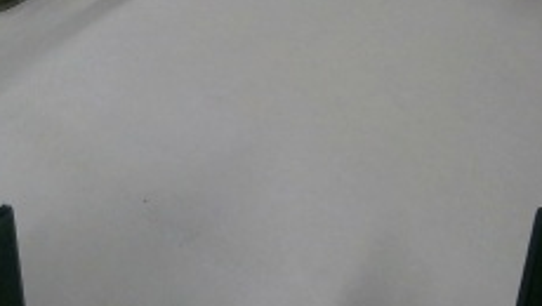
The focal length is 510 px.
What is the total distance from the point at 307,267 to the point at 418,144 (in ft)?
0.23

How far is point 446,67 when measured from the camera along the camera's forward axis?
0.733 ft

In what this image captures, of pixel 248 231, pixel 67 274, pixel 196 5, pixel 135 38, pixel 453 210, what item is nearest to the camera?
pixel 67 274

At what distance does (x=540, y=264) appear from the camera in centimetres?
8.1

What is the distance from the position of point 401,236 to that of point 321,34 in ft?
0.33

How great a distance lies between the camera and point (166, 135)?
6.56 inches

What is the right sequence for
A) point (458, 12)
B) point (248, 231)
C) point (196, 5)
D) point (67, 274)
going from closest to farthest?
point (67, 274)
point (248, 231)
point (196, 5)
point (458, 12)

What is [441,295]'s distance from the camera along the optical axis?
147 millimetres

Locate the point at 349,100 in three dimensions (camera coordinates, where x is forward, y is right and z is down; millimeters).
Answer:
(197, 29, -19)

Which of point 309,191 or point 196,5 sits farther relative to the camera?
point 196,5

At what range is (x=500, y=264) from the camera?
0.523 feet

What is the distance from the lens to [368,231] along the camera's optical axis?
15.7cm

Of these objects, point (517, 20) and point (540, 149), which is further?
point (517, 20)

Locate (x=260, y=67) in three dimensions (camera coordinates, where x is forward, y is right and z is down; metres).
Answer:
(0.200, -0.005, -0.033)

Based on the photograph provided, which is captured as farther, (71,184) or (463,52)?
(463,52)

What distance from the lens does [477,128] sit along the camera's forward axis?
7.90 inches

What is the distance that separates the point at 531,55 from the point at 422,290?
145mm

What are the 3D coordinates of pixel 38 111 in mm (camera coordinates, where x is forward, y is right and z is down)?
(163, -76, -14)

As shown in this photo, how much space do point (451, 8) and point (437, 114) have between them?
3.17 inches

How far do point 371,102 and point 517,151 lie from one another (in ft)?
0.18

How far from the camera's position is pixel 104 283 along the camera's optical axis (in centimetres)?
12.8

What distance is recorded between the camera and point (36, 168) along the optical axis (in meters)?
0.15

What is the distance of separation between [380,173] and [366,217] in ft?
0.07
